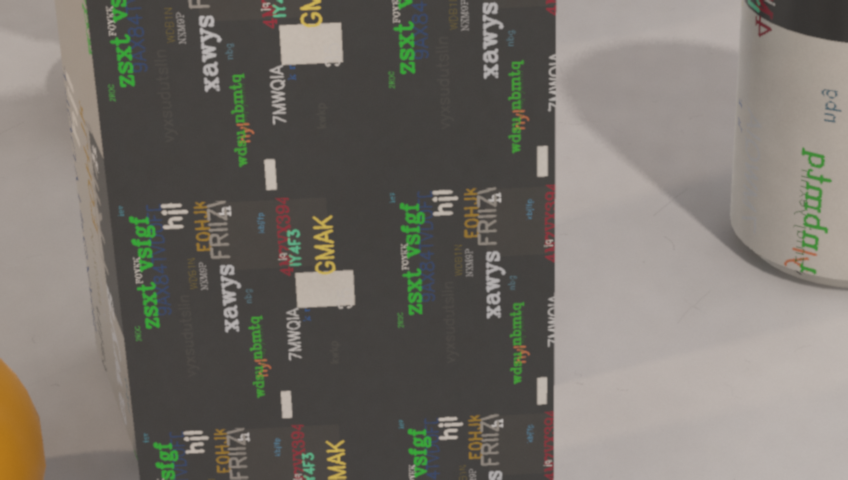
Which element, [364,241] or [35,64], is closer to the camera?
[364,241]

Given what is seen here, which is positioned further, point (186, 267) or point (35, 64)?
point (35, 64)

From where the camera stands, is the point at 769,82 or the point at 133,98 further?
the point at 769,82

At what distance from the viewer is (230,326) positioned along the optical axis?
17.29 inches

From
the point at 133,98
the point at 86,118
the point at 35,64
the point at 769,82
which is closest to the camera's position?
the point at 133,98

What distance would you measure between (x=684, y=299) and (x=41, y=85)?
0.287m

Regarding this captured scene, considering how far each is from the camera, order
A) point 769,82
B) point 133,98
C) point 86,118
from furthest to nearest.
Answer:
point 769,82
point 86,118
point 133,98

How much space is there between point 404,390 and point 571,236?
212mm

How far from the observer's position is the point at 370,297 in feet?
1.436

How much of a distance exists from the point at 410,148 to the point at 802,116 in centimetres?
20.7

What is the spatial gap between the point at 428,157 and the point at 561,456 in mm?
146

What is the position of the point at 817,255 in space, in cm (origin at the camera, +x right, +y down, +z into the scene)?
(12.0, 0.5, 61.0)

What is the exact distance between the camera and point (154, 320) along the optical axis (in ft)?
1.435

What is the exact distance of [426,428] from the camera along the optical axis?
45.5 centimetres

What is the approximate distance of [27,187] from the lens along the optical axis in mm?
694

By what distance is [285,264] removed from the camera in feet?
1.420

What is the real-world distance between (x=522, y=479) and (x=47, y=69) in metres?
0.384

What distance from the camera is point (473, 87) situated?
416mm

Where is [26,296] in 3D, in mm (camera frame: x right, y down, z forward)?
(-124, 18, 627)

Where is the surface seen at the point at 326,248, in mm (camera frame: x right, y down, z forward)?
(-21, 2, 431)

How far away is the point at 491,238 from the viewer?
433 millimetres

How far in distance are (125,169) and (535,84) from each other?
8.7 cm

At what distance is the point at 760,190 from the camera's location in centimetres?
61.6
